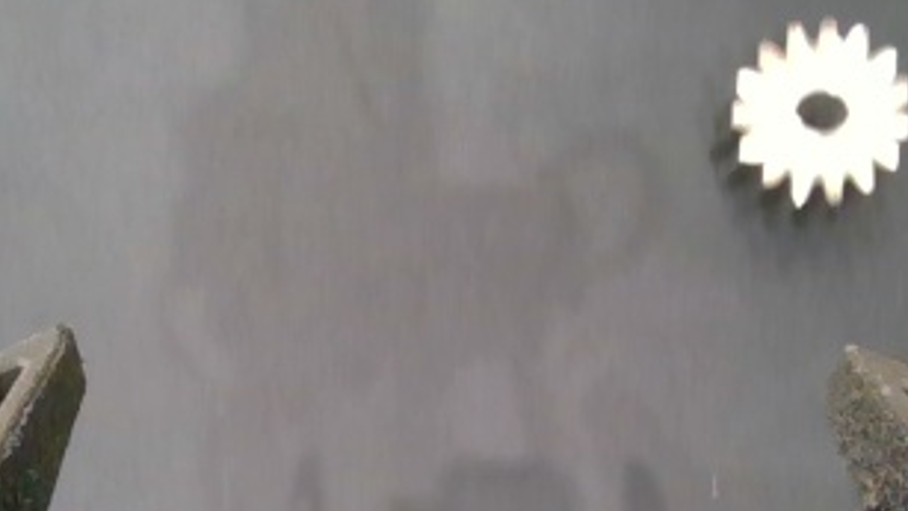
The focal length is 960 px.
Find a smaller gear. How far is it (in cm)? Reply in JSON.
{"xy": [820, 113], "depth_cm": 28.8}
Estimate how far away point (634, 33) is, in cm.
31.6
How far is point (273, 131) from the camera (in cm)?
32.8
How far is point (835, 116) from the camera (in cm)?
28.6
